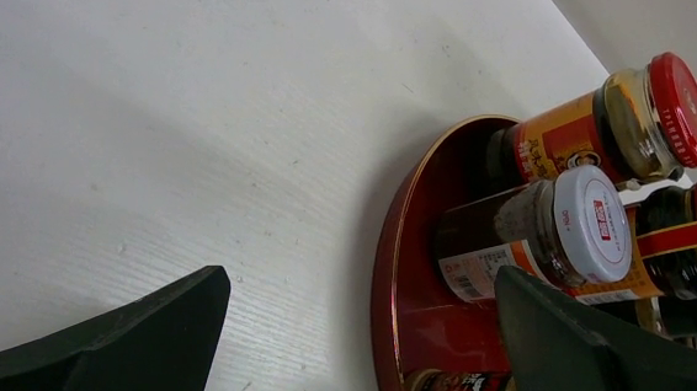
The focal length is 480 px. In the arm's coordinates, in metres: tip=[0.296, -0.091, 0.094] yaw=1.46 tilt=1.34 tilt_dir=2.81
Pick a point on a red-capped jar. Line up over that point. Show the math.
Red-capped jar: at (643, 127)
Spot straight below the gripper: (236, 313)
Error right in the image: about 0.152 m
Error up in the image: about 0.096 m
Image right, in the arm's axes = (cos(yaw), sin(yaw)) = (cos(1.46), sin(1.46)) = (0.111, 0.994)
Image up, in the arm's axes = (-sin(yaw), cos(yaw)) = (-0.994, 0.111)
Move = error right * image right + error up * image up = 0.152 * (0.111, 0.994) + 0.096 * (-0.994, 0.111) = (-0.079, 0.162) m
Target = tip + move = (0.296, -0.091) + (-0.079, 0.162) = (0.217, 0.071) m
Length of the move = sqrt((-0.079)^2 + 0.162^2) = 0.180 m
Lined up to begin with (within 0.02 m)? 0.180 >= 0.02, so no
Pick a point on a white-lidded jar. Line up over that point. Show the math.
White-lidded jar: at (563, 229)
Spot straight below the gripper: (236, 313)
Error right in the image: about 0.115 m
Error up in the image: about 0.040 m
Image right, in the arm's axes = (cos(yaw), sin(yaw)) = (cos(1.46), sin(1.46)) = (0.111, 0.994)
Image up, in the arm's axes = (-sin(yaw), cos(yaw)) = (-0.994, 0.111)
Move = error right * image right + error up * image up = 0.115 * (0.111, 0.994) + 0.040 * (-0.994, 0.111) = (-0.027, 0.119) m
Target = tip + move = (0.296, -0.091) + (-0.027, 0.119) = (0.269, 0.028) m
Length of the move = sqrt((-0.027)^2 + 0.119^2) = 0.122 m
Lined up to begin with (within 0.02 m)? 0.122 >= 0.02, so no
